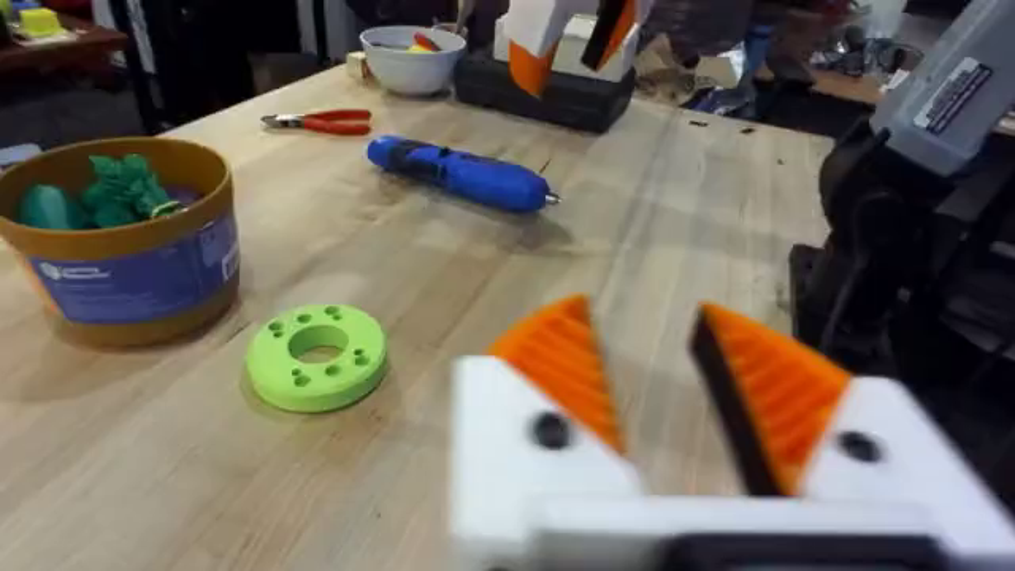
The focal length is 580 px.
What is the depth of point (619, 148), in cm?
76.0
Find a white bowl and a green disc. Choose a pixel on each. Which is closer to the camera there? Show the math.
White bowl: pixel (409, 72), depth: about 80.3 cm
Green disc: pixel (308, 387), depth: about 35.0 cm
Comparison: 35.0 < 80.3
Closer: green disc
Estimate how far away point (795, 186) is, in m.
0.71
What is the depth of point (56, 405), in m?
0.35
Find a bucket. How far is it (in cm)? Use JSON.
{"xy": [135, 283], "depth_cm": 35.3}
